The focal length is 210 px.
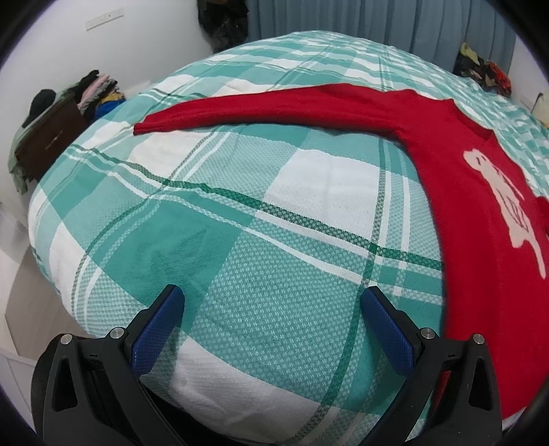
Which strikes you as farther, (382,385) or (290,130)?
(290,130)

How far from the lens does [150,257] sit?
109mm

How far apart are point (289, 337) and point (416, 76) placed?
0.690 m

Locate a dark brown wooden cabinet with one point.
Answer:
(51, 137)

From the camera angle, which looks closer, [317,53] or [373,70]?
[373,70]

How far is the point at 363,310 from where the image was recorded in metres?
0.092

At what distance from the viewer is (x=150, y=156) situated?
0.183 meters

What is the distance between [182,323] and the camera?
89 millimetres

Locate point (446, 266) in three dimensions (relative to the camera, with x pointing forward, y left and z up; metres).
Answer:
(0.097, -0.109, -0.025)

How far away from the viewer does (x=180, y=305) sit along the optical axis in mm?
92

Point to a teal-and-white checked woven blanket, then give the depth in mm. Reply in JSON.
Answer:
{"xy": [240, 223], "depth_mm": 124}

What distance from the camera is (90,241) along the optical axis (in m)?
0.114

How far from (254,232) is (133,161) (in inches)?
6.48

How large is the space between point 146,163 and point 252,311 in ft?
0.575

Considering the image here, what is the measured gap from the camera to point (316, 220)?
0.410 feet

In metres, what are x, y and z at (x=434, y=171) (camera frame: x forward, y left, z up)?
(0.147, -0.149, 0.050)

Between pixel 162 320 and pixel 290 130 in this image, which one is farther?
pixel 290 130

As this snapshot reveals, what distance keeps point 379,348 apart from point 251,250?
8.4cm

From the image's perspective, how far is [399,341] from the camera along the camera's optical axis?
2.43 inches
